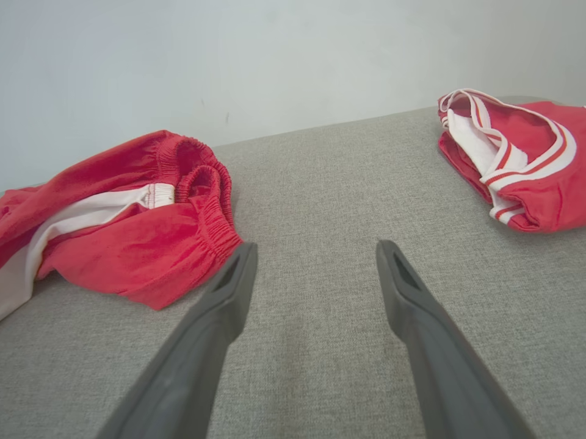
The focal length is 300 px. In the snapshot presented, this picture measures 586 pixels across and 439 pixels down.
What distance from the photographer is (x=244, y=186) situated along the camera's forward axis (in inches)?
11.33

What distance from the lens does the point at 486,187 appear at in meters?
0.196

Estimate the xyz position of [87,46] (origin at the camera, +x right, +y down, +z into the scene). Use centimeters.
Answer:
(-32.8, -27.8, 52.3)

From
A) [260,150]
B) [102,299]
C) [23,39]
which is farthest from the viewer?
[23,39]

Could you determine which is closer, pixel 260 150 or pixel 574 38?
pixel 260 150

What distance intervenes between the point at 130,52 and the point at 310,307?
551mm

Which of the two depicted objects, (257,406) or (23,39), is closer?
(257,406)

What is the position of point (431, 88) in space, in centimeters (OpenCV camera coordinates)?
(24.8, -23.5, 51.9)

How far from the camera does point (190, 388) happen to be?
0.061 m

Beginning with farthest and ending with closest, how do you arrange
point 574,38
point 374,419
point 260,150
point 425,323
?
point 574,38 → point 260,150 → point 374,419 → point 425,323

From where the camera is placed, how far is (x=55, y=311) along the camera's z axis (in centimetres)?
20.9

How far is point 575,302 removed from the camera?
0.130 m

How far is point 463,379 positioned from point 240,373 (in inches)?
4.66

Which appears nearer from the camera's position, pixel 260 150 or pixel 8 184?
pixel 260 150

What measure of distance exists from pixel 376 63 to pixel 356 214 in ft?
1.317

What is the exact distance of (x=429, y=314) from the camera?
0.072 meters

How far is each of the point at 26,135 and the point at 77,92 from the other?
145 millimetres

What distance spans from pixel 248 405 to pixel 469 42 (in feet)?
1.978

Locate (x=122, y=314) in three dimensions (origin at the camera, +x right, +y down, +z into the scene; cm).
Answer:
(-10.5, 5.9, 19.2)

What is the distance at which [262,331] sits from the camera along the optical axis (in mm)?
161

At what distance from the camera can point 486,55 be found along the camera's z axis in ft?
1.592

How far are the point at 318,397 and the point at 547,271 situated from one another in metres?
0.141

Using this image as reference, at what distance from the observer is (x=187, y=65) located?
1.740ft
